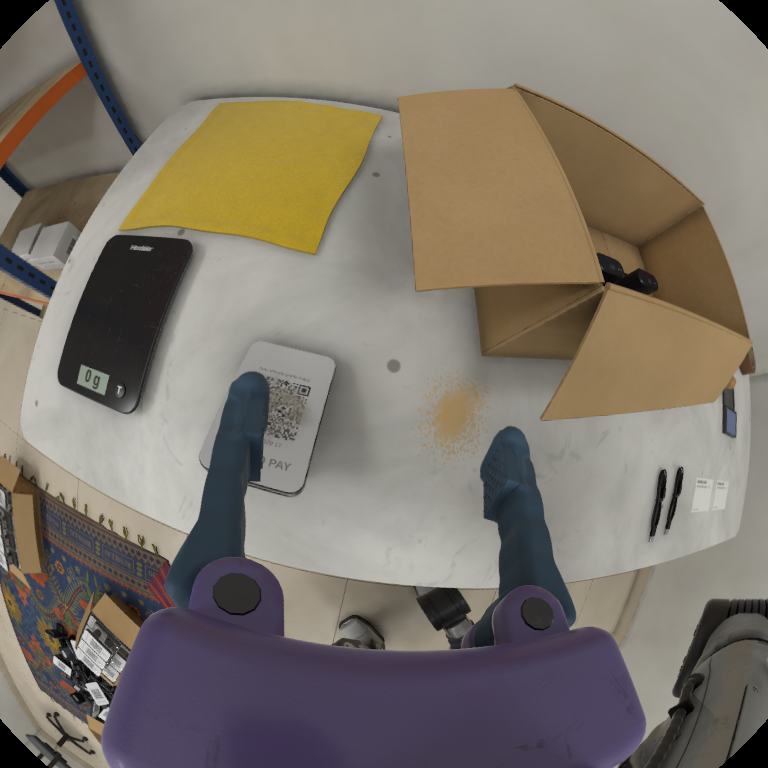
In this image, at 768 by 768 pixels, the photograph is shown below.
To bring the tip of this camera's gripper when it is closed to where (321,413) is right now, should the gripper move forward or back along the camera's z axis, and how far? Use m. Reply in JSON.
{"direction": "forward", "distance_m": 0.124}

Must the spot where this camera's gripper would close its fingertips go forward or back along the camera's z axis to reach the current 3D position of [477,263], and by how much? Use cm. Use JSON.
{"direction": "forward", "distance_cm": 4.3}

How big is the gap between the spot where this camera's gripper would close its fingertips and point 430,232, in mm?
137

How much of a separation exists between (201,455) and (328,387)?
0.417 ft

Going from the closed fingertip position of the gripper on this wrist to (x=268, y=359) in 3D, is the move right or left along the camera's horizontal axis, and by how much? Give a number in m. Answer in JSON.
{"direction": "left", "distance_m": 0.110}

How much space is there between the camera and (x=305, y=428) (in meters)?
0.246

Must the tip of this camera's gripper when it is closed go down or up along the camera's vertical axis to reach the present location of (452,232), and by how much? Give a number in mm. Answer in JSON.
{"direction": "up", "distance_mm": 120}

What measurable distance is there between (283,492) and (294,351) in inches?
5.47

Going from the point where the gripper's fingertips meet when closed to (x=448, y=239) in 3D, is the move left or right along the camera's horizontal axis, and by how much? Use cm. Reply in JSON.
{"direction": "right", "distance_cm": 4.3}

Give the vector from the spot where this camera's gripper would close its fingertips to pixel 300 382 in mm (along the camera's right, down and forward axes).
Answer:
(-75, -21, 138)

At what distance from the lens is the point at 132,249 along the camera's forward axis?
10.98 inches

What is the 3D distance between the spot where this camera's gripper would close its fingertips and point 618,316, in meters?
0.179

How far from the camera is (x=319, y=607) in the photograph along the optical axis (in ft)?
3.002

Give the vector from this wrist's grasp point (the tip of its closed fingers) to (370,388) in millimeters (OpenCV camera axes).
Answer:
(-14, -15, 183)

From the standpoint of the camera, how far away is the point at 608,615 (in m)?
1.068

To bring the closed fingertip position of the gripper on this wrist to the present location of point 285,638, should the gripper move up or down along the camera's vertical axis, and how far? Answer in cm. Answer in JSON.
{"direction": "down", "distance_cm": 1.8}

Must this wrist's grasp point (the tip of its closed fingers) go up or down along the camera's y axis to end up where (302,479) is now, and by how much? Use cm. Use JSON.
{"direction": "down", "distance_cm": 5.3}

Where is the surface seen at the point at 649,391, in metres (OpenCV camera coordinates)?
(0.272, 0.008, 0.232)

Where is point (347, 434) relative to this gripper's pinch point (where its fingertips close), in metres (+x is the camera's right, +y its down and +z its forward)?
(-0.037, 0.032, 0.172)

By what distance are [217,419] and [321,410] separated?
0.091 m
